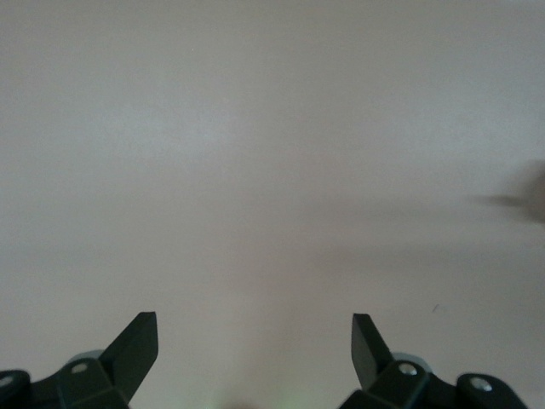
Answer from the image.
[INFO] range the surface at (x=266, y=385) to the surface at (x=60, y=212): 54.1 cm
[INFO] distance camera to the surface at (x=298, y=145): 61.5 cm
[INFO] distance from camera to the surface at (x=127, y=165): 62.6 cm
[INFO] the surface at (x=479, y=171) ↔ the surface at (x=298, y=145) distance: 34.2 cm
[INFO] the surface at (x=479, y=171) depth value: 61.3 cm
